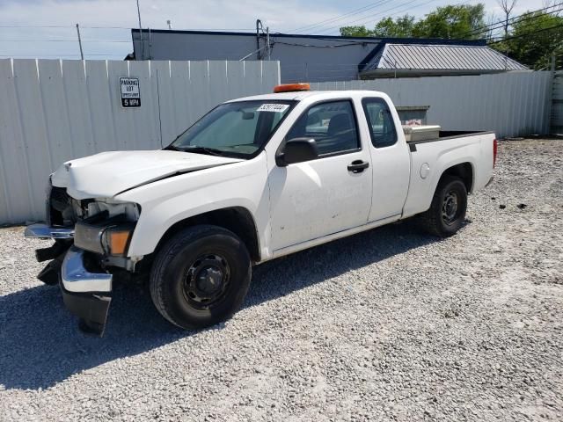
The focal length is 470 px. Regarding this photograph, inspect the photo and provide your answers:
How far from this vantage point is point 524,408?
278 cm

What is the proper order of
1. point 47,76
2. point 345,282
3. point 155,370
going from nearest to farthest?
1. point 155,370
2. point 345,282
3. point 47,76

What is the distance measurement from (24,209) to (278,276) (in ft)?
15.1

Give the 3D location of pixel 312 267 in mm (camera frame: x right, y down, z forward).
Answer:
(340, 619, 5160)

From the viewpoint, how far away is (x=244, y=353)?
11.5ft

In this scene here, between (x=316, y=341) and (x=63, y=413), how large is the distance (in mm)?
1773

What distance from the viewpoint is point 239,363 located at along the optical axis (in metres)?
3.38

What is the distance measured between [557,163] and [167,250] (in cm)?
1040

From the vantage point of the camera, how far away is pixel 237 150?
13.9ft

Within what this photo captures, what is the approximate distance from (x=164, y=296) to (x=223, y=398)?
916 mm

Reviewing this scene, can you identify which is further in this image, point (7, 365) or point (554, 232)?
point (554, 232)

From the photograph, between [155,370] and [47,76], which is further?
[47,76]

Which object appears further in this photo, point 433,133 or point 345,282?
point 433,133

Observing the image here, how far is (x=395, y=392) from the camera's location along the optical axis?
297 centimetres

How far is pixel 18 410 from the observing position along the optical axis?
292cm

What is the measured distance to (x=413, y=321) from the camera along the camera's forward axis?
3895 mm

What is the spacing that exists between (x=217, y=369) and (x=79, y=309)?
1.07 metres

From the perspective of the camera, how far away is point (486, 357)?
10.9ft

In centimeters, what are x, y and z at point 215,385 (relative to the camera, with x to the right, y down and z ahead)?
(-44, 115, 313)

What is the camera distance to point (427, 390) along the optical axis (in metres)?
2.96

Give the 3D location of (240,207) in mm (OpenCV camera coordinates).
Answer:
(-342, -26, 3957)

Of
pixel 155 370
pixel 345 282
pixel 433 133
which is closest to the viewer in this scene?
pixel 155 370

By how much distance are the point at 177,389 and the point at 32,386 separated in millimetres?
991
